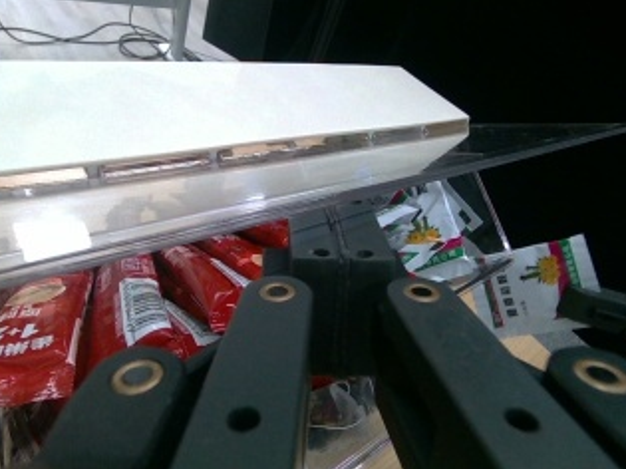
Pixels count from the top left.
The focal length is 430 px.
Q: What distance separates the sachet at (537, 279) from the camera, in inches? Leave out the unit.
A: 12.5
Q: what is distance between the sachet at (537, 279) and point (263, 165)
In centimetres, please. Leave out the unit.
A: 24.6
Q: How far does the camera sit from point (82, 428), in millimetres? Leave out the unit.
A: 50
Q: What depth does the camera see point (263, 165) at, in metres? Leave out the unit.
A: 0.162
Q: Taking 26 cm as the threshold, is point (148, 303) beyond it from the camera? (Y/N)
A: N
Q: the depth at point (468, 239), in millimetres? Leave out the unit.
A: 273
